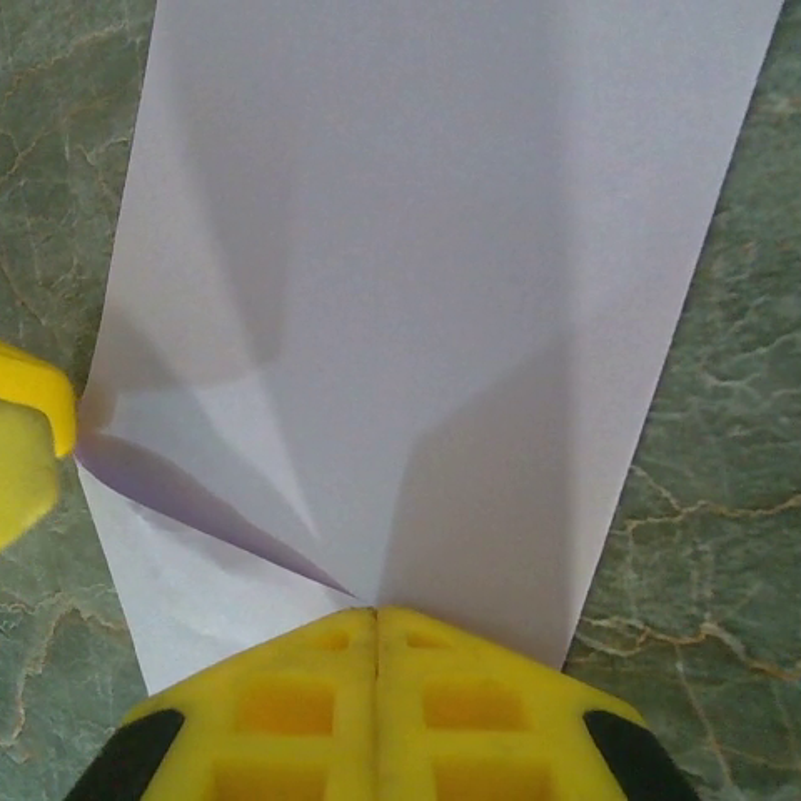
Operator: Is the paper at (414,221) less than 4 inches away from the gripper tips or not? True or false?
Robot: true
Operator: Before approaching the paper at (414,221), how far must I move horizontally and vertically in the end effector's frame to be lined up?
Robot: 0.2 inches to the right, 2.2 inches up
